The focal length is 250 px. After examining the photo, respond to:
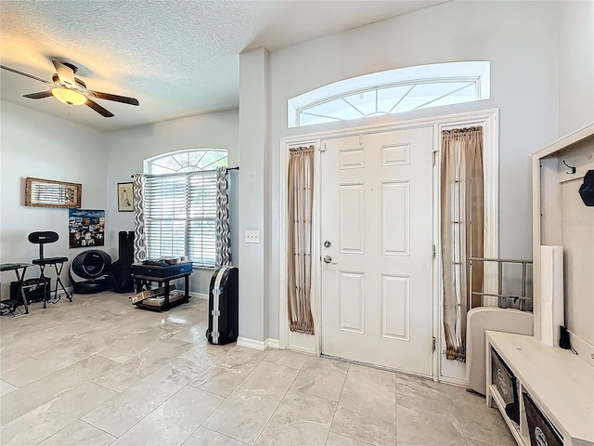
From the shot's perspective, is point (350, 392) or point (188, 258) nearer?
point (350, 392)

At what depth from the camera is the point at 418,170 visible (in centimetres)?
217

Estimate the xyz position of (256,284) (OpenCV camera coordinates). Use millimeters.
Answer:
(-424, 649, 2662)

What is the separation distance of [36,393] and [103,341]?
34.4 inches

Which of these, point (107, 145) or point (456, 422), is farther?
point (107, 145)

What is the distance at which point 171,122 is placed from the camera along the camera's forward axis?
471 centimetres

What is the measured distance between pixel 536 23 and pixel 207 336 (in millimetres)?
3992

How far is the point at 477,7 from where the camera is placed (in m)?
2.01

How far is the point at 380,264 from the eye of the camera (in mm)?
2291

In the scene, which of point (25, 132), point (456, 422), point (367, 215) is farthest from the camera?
point (25, 132)

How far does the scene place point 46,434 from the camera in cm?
154

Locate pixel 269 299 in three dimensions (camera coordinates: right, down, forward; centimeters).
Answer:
(-29, 81, 269)

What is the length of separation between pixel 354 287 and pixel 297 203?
0.98 m

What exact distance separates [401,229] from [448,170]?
597 mm

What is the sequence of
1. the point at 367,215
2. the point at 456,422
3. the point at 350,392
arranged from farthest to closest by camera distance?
the point at 367,215 > the point at 350,392 > the point at 456,422

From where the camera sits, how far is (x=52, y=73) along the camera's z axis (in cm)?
314

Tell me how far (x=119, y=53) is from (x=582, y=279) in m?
4.34

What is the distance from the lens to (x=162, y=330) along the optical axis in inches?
122

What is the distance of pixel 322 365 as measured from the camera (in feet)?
7.66

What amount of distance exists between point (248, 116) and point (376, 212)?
1.66 meters

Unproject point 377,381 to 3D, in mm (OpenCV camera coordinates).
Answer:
(661, 1302, 2084)

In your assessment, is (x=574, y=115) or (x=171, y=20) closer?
(x=574, y=115)

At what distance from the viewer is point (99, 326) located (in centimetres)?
319
